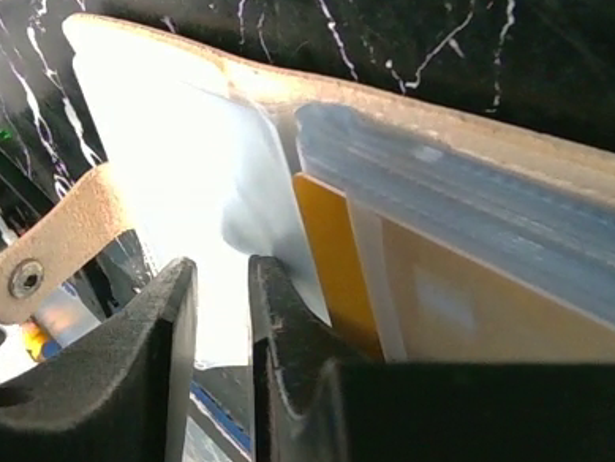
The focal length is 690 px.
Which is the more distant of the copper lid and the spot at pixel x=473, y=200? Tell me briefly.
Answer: This image doesn't seem to have a copper lid in it.
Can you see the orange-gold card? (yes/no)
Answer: Yes.
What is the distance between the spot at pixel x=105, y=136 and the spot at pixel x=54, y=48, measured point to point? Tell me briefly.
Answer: Somewhere around 3.2 centimetres.
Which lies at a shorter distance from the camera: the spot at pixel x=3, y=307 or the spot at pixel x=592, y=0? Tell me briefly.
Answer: The spot at pixel x=592, y=0 is closer to the camera.
